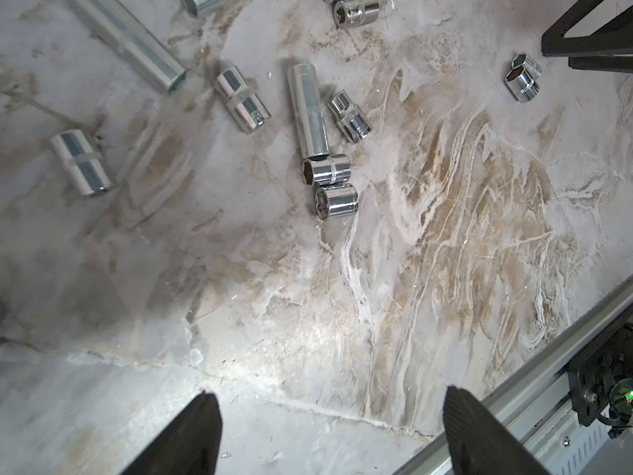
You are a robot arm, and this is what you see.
How far are the tips of the gripper jaws from the long socket at pixel [106, 16]?
1: 9.2 cm
2: 17.0 cm

2

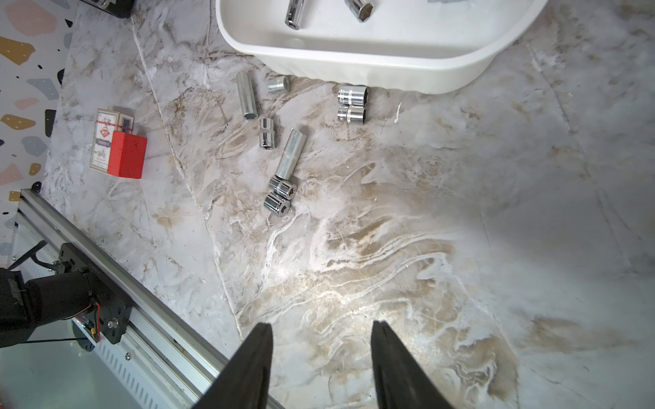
How far are the tips of the gripper jaws from the box at pixel [128, 145]?
1: 14.7 cm
2: 23.6 cm
3: 38.0 cm
4: 61.1 cm

3

